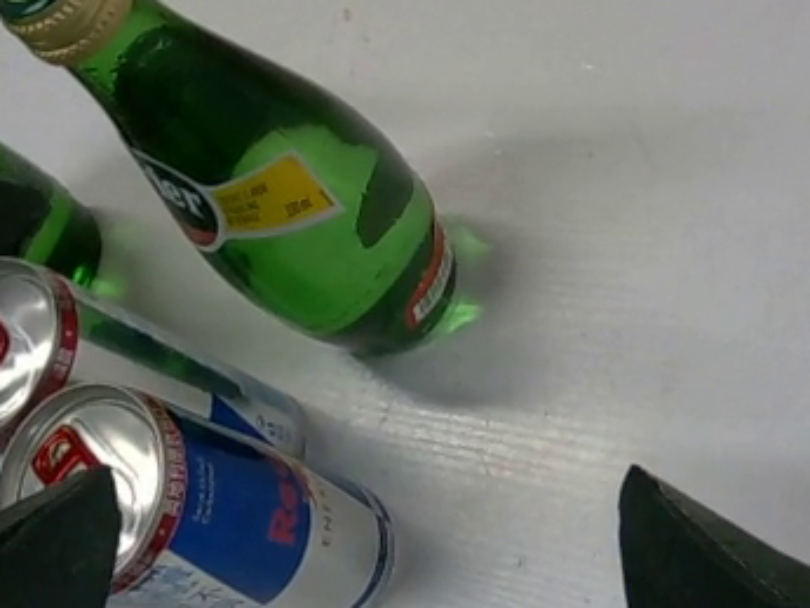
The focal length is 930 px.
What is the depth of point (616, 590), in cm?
29.1
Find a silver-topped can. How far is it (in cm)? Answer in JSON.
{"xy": [233, 527], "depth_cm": 23.3}
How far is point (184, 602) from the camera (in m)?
0.238
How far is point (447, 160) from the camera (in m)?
0.359
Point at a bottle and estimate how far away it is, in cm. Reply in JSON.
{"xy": [287, 188], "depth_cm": 24.5}
